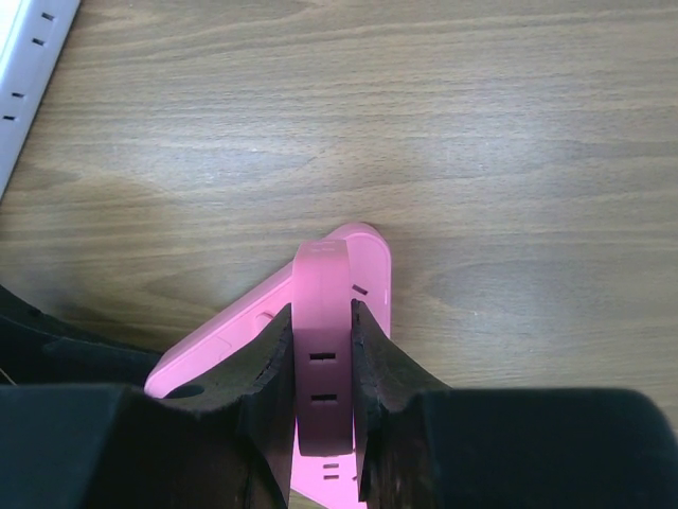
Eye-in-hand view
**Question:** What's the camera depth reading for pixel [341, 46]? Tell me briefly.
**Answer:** Seen from the camera, pixel [341, 46] lies at a depth of 20.1 cm.

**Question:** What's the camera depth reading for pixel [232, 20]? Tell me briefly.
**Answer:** Seen from the camera, pixel [232, 20] lies at a depth of 20.5 cm.

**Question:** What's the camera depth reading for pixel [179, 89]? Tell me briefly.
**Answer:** Seen from the camera, pixel [179, 89] lies at a depth of 21.5 cm.

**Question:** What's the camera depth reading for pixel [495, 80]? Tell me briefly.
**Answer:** Seen from the camera, pixel [495, 80] lies at a depth of 19.6 cm.

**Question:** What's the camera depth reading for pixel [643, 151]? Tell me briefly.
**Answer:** Seen from the camera, pixel [643, 151] lies at a depth of 19.4 cm.

